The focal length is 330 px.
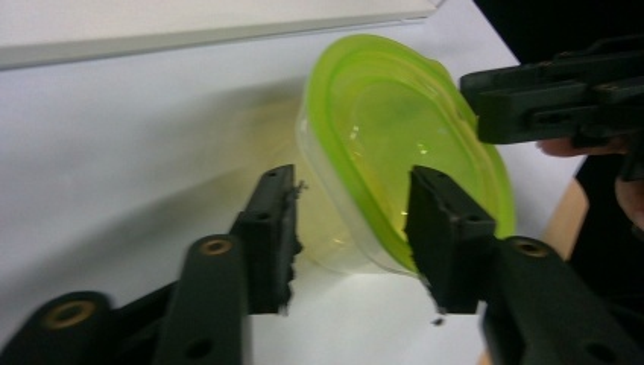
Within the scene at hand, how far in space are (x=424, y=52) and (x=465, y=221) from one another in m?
0.27

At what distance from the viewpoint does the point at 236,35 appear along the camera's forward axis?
0.17 meters

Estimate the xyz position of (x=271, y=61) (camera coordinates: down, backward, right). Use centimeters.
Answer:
(-6.9, -18.8, -2.8)

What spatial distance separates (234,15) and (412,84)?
99mm

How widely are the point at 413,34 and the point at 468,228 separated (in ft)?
0.91

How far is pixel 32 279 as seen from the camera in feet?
0.32

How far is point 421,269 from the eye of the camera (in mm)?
88

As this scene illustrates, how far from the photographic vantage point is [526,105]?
0.14m

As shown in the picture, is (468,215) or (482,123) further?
(482,123)

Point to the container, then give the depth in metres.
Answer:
(394, 130), 0.121 metres

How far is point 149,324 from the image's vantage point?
63 millimetres

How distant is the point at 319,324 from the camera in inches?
5.42

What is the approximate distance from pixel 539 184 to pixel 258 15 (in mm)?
294

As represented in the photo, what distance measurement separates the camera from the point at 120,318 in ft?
0.20

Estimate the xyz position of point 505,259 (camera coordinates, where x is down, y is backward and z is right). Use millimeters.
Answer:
(15, -65, 37)

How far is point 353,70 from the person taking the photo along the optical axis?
112mm

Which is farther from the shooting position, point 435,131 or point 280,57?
point 280,57

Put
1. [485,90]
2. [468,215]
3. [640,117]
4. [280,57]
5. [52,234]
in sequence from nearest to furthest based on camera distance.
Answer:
[468,215] → [52,234] → [640,117] → [485,90] → [280,57]
